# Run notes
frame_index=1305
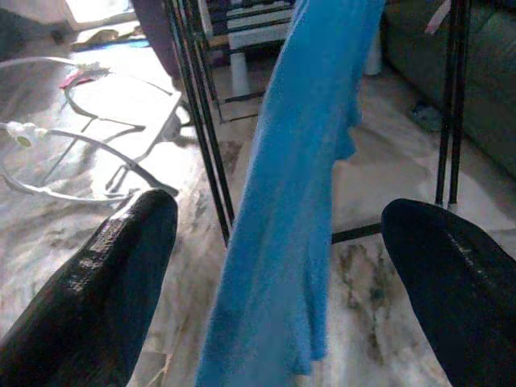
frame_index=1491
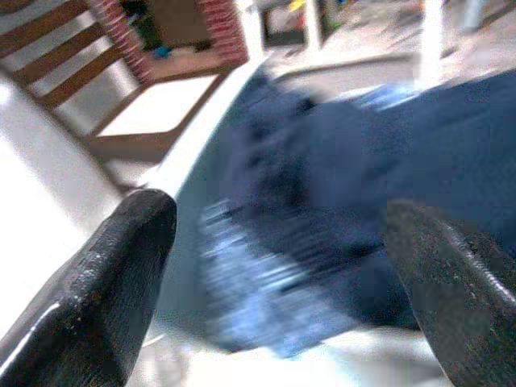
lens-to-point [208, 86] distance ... 36 inches.
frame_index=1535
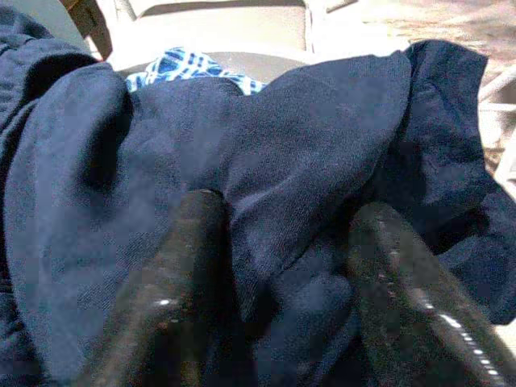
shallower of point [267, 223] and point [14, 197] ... Point [267, 223].
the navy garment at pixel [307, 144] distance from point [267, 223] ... 1 inch.
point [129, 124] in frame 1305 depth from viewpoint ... 49 inches.
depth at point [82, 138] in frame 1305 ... 34 inches.
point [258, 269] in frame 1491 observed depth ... 9 inches.
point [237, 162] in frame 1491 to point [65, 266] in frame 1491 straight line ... 10 inches.
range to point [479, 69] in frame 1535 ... 4 inches.
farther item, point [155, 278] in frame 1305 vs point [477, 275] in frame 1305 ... Point [155, 278] in frame 1305.
